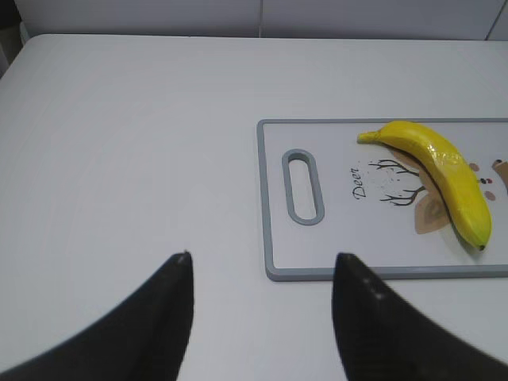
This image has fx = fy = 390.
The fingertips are nine inches off the table.
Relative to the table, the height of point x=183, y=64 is zero inches.
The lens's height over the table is thirteen inches.
